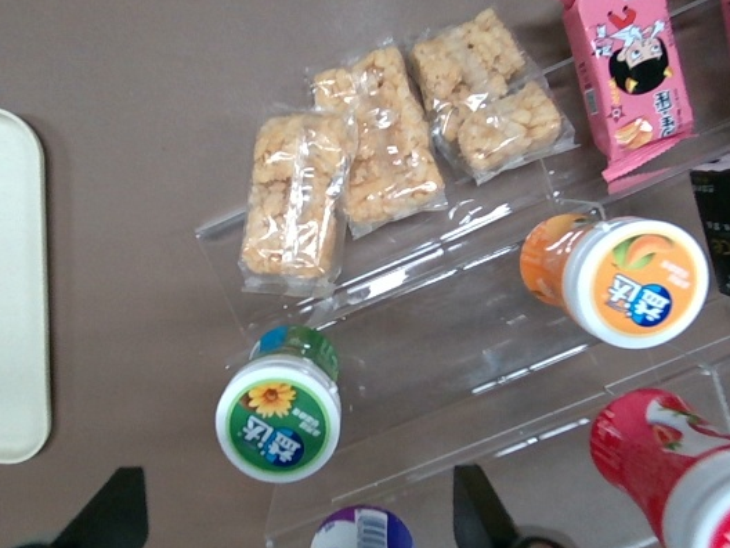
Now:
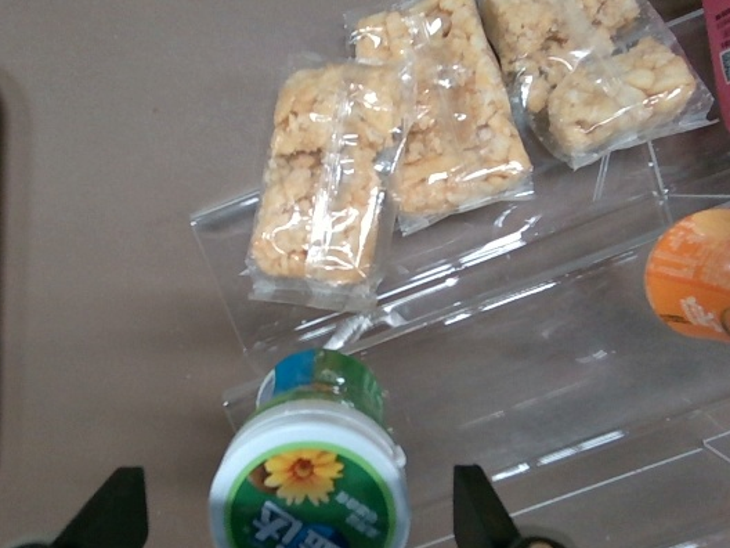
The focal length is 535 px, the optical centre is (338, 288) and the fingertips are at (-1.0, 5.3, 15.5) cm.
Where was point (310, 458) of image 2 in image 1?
[275, 388]
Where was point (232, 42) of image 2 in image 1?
[221, 93]
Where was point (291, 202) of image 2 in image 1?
[269, 219]
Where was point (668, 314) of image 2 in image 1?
[534, 290]
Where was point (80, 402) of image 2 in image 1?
[119, 375]
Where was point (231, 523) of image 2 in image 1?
[230, 430]
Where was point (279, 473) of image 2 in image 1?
[257, 398]
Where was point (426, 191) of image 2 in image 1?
[368, 206]
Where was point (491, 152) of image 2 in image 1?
[414, 175]
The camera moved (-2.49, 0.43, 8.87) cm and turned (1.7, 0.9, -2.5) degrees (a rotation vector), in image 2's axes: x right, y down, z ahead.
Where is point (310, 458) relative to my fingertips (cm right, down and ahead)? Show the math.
Match in image 1: (275, 388)
Lens distortion: small
Corrected for the turn = (275, 388) rotated by (-1.7, -0.9, 2.5) degrees = (261, 402)
Parallax in y = 402 − 458 = -56 px
Pixels from centre = 402 − 288 = 114 px
Depth = (focal length × move down − pixels from centre × move ahead) ÷ parallax = (535 × 0.43 − 114 × 8.87) ÷ (-56) = (230.05 − 1011.18) ÷ (-56) = -781.13 ÷ (-56) = 13.9 cm
Right of the camera = (x − centre x) × depth ÷ focal length = (310 − 338) × 13.9 ÷ 535 = -0.7 cm
Down from the camera = (y − centre y) × depth ÷ focal length = (458 − 288) × 13.9 ÷ 535 = 4.4 cm
Offset = (right, down, depth) − fingertips = (-0.7, 4.4, 13.9) − (-1.0, 5.3, 15.5) = (0.3, -0.9, -1.6) cm
Between the fingers? maybe
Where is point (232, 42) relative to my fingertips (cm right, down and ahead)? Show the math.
Match in image 1: (221, 93)
Lens distortion: small
Corrected for the turn = (221, 93) rotated by (-1.7, -0.9, 2.5) degrees = (222, 105)
Parallax in y = 105 − 42 = 63 px
Pixels from centre = 105 − 288 = -183 px
Depth = (focal length × move down − pixels from centre × move ahead) ÷ parallax = (535 × 0.43 − (-183) × 8.87) ÷ 63 = (230.05 − (-1623.21)) ÷ 63 = 1853.26 ÷ 63 = 29.4 cm
Right of the camera ≈ -5.8 cm
Down from the camera ≈ -13.7 cm
Offset = (right, down, depth) − fingertips = (-5.8, -13.7, 29.4) − (-1.0, 5.3, 15.5) = (-4.8, -19.0, 13.9) cm
Between the fingers? no
